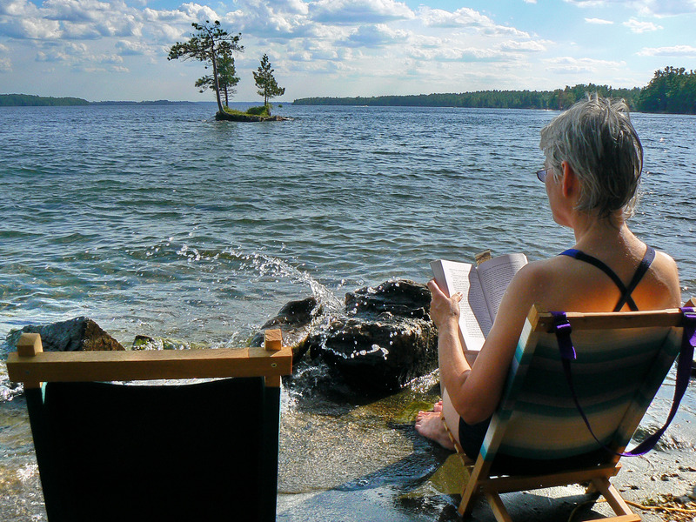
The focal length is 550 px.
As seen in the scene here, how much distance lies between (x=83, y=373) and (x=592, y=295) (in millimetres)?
1686

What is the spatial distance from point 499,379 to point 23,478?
2.60 meters

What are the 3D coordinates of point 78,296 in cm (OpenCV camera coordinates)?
(-352, 46, 720)

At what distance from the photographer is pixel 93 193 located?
1541 cm

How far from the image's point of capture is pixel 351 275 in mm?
8086

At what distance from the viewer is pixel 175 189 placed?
647 inches

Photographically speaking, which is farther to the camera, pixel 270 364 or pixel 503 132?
pixel 503 132

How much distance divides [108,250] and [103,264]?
2.62 ft

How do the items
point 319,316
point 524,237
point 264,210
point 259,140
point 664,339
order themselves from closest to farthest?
point 664,339, point 319,316, point 524,237, point 264,210, point 259,140

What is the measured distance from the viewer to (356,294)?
18.4ft

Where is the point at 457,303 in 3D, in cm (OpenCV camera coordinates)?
(50, 19, 254)

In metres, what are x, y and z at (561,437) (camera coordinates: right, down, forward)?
(0.88, 0.73, 2.26)

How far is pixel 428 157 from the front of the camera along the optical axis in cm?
2684

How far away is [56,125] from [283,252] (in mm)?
60501

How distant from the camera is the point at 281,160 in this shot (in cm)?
2516

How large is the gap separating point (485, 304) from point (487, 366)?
2.08ft

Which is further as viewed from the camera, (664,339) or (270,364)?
(664,339)

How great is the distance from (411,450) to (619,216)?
190 cm

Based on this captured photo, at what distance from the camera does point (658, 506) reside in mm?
2627

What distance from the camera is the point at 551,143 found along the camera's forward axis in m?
2.09

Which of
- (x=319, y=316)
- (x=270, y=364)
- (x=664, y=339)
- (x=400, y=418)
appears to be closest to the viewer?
(x=270, y=364)

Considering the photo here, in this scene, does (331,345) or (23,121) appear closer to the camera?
(331,345)

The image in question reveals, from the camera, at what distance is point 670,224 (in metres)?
12.0
